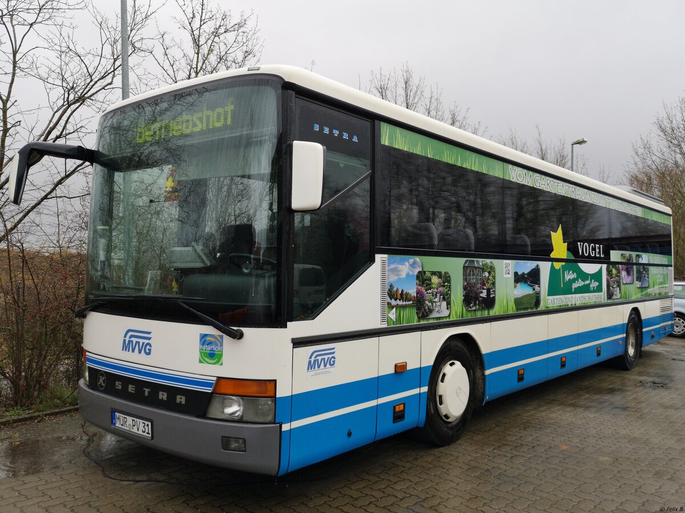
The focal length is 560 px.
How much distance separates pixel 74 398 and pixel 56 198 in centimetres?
268

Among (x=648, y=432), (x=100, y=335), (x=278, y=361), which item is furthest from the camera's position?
(x=648, y=432)

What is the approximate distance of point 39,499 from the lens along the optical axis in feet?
14.0

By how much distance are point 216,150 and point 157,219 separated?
2.36 feet

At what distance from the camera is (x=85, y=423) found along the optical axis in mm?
6258

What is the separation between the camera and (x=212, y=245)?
12.8 feet

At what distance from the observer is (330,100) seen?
170 inches

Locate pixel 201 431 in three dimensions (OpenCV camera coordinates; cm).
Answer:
(-95, 118, 378)

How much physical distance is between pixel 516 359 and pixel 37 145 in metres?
5.53

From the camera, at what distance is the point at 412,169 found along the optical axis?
17.1 feet

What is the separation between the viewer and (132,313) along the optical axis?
430 centimetres

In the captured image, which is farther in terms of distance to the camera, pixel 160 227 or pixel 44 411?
pixel 44 411

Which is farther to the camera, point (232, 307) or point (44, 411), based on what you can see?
point (44, 411)

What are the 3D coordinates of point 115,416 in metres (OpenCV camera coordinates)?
(-1.76, 1.24, 4.34)

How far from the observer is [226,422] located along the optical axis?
3750mm

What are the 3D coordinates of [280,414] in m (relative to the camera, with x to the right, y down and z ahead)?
(-0.41, 1.06, 3.75)

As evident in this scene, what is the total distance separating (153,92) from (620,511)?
495 centimetres

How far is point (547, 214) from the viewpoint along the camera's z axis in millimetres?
7602

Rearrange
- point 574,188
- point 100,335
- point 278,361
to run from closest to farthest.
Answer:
point 278,361 < point 100,335 < point 574,188

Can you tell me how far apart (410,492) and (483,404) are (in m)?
2.00

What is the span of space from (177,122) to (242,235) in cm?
116

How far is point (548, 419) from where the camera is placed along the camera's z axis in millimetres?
6891

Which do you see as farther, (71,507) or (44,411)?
(44,411)
